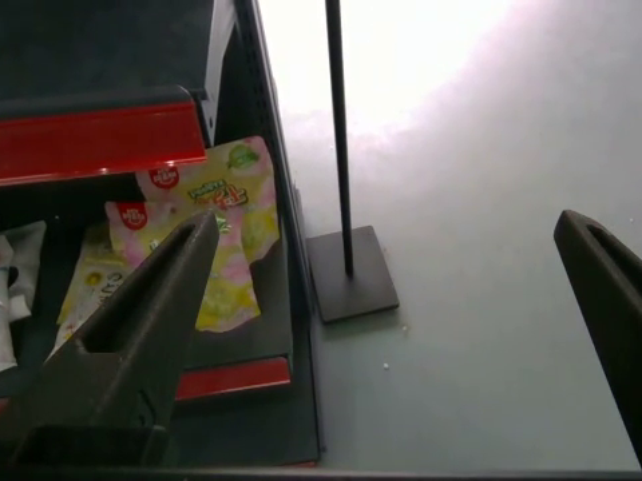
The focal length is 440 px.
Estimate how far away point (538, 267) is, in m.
1.191
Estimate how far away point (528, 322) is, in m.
1.107
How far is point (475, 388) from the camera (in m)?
1.024
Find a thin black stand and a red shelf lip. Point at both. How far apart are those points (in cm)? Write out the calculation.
Thin black stand: at (356, 293), depth ~ 114.3 cm
Red shelf lip: at (127, 139), depth ~ 26.9 cm
Gap across the image ~ 25.2 cm
Depth gap = 114.3 - 26.9 = 87.4 cm
Straight-line distance = sqrt(gap across the image**2 + depth gap**2) = sqrt(25.2**2 + 87.4**2) = 91.0 cm
